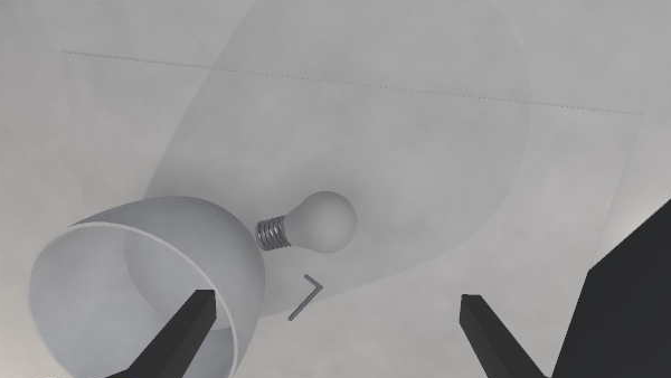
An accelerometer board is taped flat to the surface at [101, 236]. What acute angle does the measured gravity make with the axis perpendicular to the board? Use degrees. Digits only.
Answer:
79
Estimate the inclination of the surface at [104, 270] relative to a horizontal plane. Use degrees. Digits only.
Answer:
77
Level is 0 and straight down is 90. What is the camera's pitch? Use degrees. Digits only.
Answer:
69
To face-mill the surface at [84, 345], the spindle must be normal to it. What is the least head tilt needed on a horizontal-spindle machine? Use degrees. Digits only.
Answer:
3
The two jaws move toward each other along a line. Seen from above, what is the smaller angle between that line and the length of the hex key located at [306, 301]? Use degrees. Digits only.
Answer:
53
